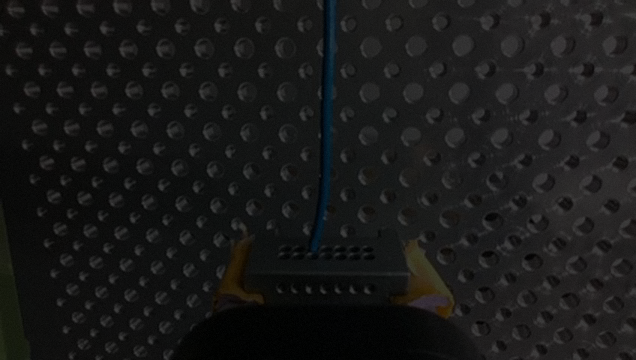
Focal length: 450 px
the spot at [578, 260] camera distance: 219 millimeters.
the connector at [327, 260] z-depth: 117 millimeters.
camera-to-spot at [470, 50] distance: 198 millimeters.
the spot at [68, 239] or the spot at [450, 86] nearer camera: The spot at [450, 86].
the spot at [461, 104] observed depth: 205 millimeters.
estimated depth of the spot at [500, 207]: 217 millimeters.
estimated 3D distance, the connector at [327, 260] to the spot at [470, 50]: 130 millimeters.
